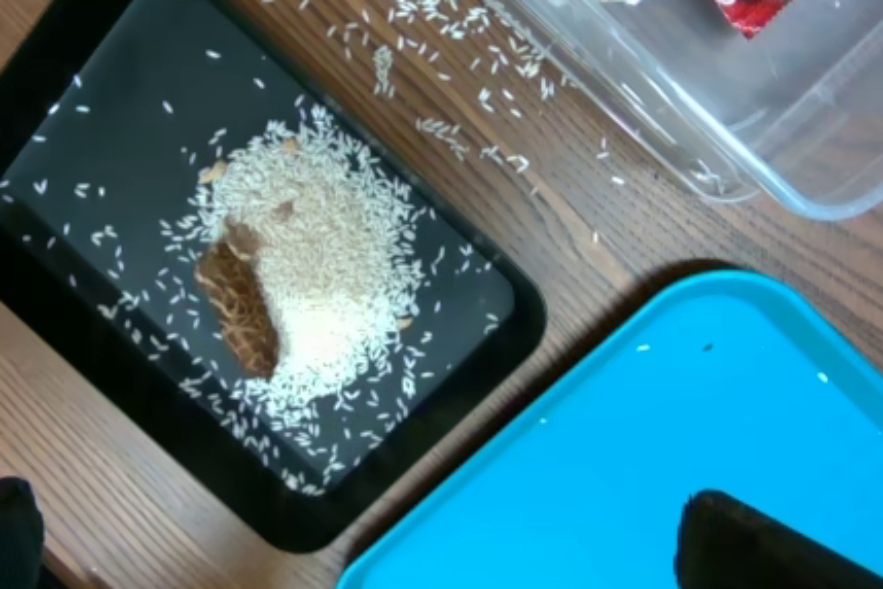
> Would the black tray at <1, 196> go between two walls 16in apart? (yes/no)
yes
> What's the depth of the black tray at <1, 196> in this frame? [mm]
Somewhere near 356mm.
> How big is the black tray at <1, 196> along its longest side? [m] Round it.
Maybe 0.28m.
